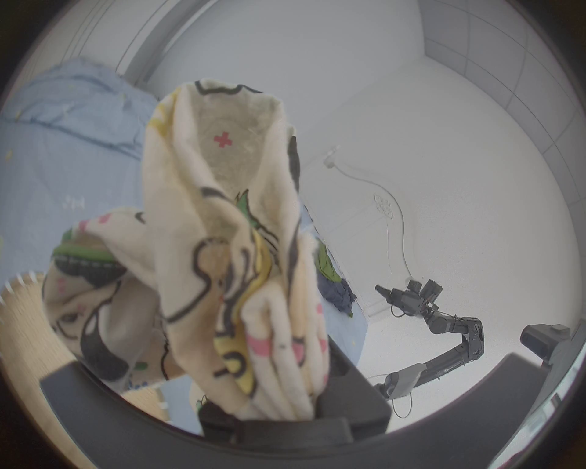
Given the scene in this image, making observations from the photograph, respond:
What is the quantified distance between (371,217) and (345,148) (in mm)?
711

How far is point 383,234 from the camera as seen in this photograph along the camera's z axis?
1093 mm

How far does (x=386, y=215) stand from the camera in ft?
3.579

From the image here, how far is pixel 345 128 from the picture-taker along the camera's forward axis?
53.40 inches

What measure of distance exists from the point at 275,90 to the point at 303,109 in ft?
1.291

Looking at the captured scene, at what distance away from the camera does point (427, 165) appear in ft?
3.081

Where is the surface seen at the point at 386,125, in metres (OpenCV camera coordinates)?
(0.855, -0.994, 1.135)

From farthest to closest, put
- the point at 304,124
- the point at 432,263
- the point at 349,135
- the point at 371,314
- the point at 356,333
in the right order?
the point at 304,124
the point at 349,135
the point at 371,314
the point at 432,263
the point at 356,333

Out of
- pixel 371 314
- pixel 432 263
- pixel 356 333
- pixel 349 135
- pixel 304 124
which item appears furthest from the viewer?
pixel 304 124

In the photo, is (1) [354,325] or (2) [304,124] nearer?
(1) [354,325]

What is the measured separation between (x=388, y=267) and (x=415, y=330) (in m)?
0.525

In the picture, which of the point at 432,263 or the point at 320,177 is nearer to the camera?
the point at 432,263

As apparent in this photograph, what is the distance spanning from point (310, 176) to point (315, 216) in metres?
0.407

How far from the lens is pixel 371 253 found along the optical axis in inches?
44.34

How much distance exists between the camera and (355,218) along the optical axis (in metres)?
1.217

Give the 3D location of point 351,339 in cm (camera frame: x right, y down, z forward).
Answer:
(31.3, 55.5, 72.1)

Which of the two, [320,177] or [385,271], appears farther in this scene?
[320,177]

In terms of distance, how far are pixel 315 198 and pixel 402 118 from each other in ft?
3.690

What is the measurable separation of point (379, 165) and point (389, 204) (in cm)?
34.7

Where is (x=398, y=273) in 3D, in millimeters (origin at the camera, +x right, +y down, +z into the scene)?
(768, 280, 1008)

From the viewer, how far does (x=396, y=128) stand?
1.087 meters

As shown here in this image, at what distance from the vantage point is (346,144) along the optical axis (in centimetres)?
132.9

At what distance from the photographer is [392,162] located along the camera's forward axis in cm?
109.6
